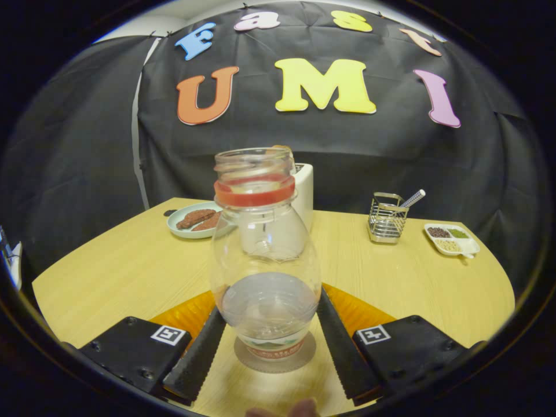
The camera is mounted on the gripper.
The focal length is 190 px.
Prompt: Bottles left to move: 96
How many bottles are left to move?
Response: 96 bottles

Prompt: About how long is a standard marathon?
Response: About 42.2 kilometres

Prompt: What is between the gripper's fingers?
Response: A clear bottle with a red ring

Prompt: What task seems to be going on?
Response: A gripper seems to be picking up or placing an item on a table.

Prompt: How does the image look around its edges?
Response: The edges are dark and curved, as with a fisheye lens.

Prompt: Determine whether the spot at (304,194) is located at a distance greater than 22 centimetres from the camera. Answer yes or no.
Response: Yes

